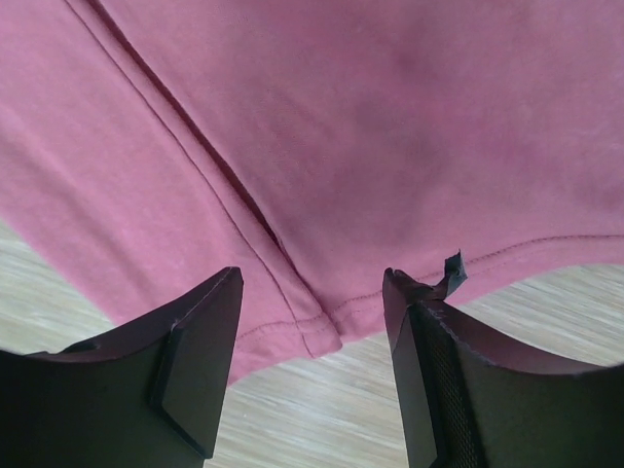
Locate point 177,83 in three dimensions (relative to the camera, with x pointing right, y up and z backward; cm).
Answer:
(-5.0, 5.6, -15.0)

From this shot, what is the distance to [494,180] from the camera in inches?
6.05

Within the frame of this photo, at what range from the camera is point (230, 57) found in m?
0.143

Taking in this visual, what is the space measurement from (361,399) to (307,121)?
0.156m

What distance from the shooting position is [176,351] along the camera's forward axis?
0.268 feet

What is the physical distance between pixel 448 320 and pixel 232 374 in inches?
6.31

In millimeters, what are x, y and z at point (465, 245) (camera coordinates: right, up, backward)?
(65, -5, -169)

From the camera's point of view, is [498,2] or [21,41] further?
[21,41]

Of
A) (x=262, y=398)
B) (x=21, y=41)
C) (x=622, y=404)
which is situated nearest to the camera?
(x=622, y=404)

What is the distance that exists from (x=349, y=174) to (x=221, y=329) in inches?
3.07

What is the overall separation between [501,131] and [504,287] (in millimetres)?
71

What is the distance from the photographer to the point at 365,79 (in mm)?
141

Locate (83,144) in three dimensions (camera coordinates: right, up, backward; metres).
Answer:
(-0.095, 0.037, -0.167)

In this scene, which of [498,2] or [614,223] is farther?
[614,223]

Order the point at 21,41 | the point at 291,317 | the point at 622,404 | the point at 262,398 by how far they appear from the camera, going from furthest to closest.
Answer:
1. the point at 262,398
2. the point at 291,317
3. the point at 21,41
4. the point at 622,404

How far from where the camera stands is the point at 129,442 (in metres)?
0.068

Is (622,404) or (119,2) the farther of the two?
(119,2)

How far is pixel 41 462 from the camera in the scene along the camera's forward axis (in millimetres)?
49

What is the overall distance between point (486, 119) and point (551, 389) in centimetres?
12.0

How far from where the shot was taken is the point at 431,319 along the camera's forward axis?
0.097 meters

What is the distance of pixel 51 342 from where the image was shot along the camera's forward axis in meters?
0.231

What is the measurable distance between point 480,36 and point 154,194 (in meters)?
0.140

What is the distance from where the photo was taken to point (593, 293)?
0.567 feet
